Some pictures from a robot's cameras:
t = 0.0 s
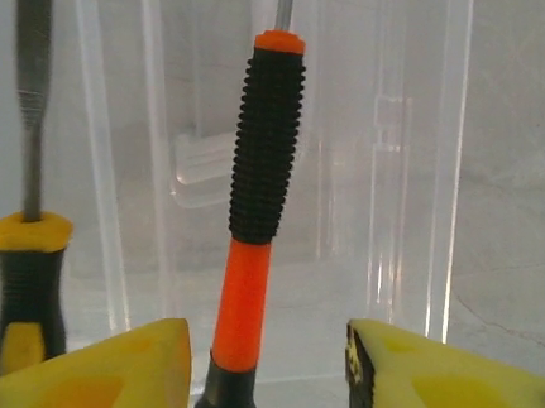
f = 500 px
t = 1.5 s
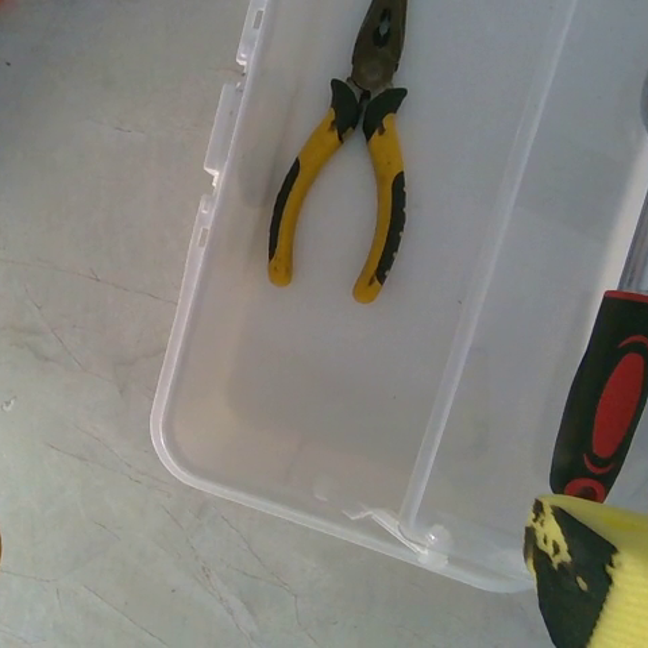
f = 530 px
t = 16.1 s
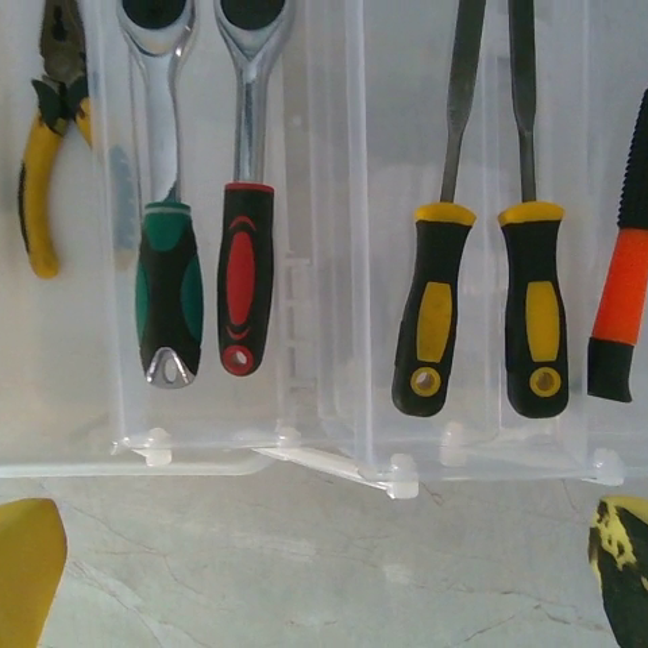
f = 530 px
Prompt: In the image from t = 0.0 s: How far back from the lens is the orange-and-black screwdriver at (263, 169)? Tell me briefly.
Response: Maybe 108 mm.

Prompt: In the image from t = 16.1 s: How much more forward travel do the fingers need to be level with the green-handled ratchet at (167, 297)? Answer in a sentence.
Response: I'd say 101 mm.

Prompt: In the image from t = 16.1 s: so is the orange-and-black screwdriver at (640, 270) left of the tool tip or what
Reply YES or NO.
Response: NO

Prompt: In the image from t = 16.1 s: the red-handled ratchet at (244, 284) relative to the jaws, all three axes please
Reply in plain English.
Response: 26 mm left, 5 mm up and 101 mm forward in the hand's frame.

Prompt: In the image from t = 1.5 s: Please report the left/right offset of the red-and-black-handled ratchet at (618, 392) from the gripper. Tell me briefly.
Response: 104 mm right, roughly.

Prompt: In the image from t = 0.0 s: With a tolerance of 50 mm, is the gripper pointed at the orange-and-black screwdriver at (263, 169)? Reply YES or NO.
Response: YES

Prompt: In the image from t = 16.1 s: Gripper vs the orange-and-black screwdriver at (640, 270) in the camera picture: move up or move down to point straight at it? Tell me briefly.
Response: Up from the camera's view.

